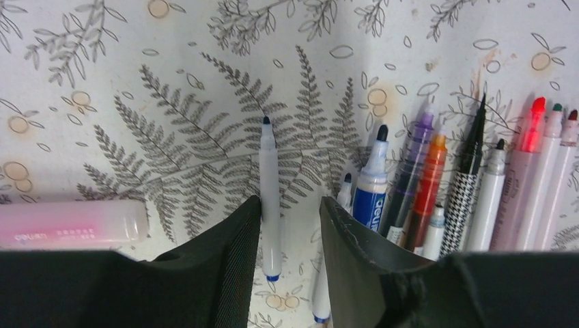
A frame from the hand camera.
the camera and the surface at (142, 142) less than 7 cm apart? Nope
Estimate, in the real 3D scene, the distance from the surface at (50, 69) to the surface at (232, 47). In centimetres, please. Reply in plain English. Just about 8.4 cm.
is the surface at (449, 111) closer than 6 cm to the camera Nope
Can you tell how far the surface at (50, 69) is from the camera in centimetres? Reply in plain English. Estimated at 13.3 cm.
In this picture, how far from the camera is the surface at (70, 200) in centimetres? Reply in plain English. That's 15.0 cm.
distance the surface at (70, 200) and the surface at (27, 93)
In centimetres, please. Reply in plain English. Around 5.4 cm, point to point.
